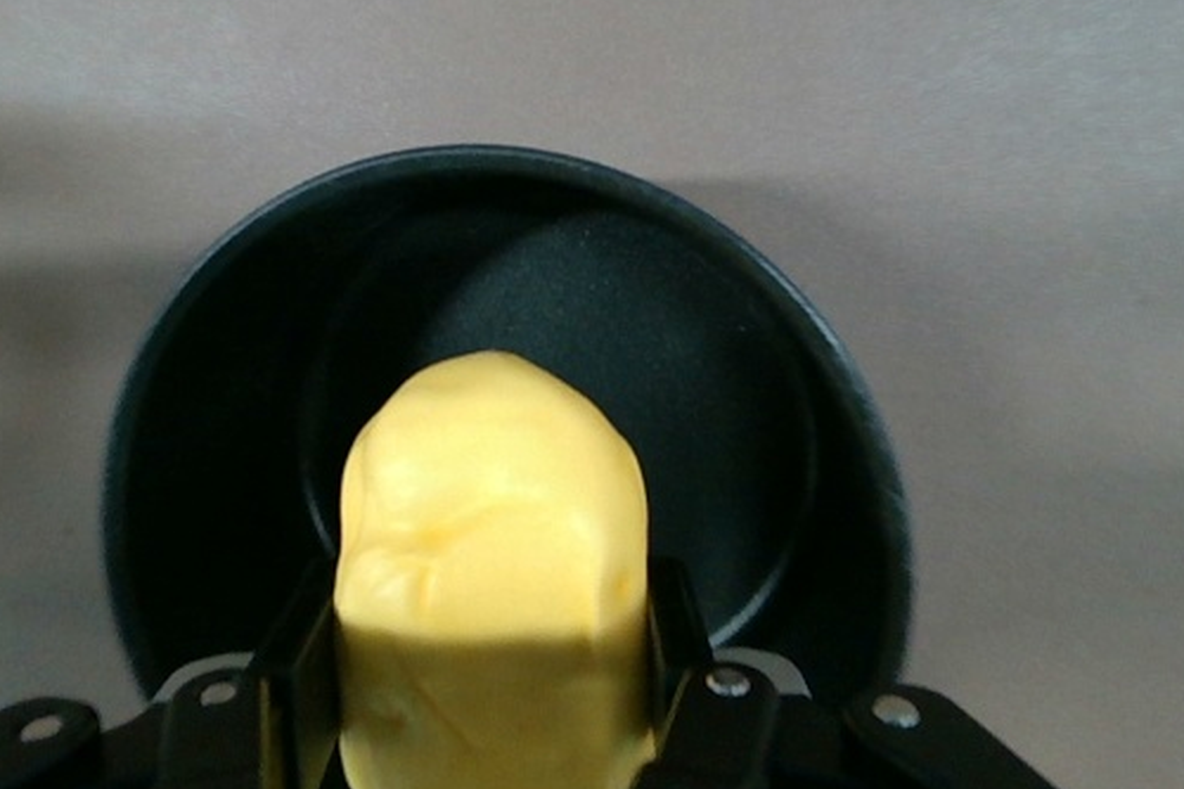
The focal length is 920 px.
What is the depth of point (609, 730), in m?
0.132
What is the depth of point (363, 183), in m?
0.181
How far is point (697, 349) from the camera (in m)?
0.239
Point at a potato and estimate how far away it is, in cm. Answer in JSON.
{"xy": [496, 579], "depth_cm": 13.2}
